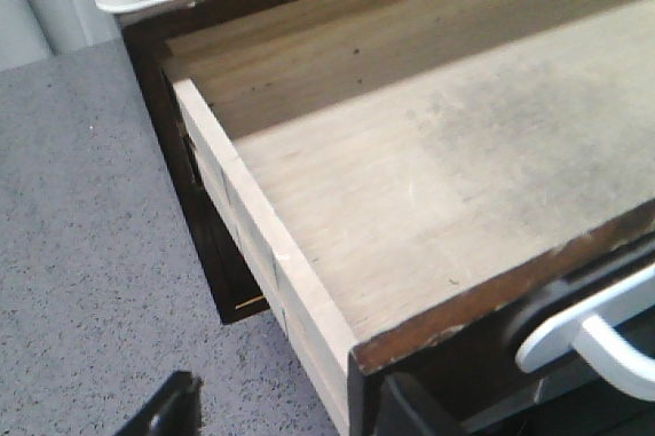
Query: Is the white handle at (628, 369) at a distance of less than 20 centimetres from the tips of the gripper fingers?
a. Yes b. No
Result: a
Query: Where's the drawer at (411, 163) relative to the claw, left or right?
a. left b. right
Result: b
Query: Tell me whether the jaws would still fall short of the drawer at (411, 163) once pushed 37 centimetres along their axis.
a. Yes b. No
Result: b
